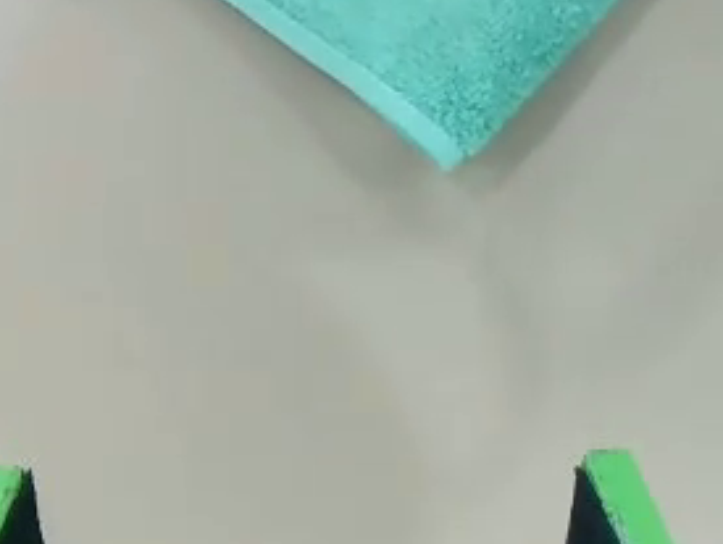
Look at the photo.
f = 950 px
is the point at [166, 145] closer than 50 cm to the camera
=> Yes
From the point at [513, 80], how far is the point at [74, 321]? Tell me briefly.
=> ~16.0 cm
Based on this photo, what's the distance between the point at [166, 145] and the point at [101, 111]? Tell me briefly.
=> Close to 2.5 cm.
